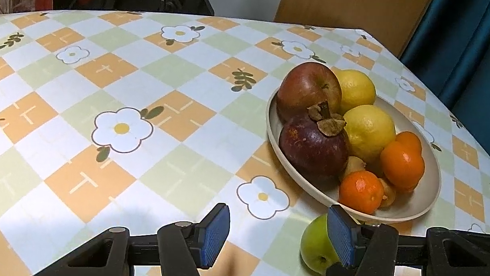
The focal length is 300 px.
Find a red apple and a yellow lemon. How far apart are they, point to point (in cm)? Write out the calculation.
Red apple: at (308, 84), depth ≈ 27.1 cm
Yellow lemon: at (369, 126), depth ≈ 25.9 cm
Gap in the image plane ≈ 6.5 cm
Depth gap = 27.1 - 25.9 = 1.2 cm
Straight-line distance = √(gap in the image plane² + depth gap²) = √(6.5² + 1.2²) = 6.6 cm
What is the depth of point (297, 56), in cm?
43.9
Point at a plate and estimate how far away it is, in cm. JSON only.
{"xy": [411, 205], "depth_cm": 26.6}
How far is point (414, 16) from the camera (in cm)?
61.0
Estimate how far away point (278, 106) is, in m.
0.290
